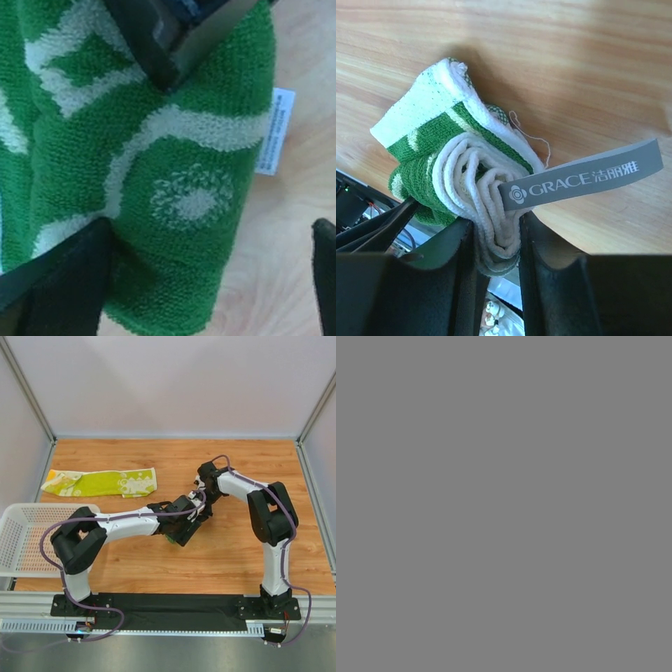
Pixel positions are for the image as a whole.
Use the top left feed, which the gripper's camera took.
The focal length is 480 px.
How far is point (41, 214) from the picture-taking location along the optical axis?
14.1 cm

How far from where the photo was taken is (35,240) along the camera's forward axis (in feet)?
0.48

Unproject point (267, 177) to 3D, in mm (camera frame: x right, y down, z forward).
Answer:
(34, 3, 164)

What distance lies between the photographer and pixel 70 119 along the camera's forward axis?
122 mm

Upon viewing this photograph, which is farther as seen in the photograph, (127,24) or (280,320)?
(280,320)

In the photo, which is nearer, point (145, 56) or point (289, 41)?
point (145, 56)

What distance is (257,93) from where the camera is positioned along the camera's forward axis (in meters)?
0.11

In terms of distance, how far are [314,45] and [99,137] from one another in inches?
2.91

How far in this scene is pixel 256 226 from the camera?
6.72 inches

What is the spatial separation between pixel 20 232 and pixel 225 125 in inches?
3.26

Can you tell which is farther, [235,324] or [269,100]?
[235,324]

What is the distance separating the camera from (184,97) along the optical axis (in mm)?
114

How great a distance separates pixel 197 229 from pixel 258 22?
5.4cm

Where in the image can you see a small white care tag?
(273, 130)

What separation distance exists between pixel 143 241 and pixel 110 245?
0.046 ft

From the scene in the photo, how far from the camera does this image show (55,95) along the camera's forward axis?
0.394ft

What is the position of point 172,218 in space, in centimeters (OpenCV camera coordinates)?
(0.1, 1.3, 12.7)

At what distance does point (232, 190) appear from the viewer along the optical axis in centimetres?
12.4
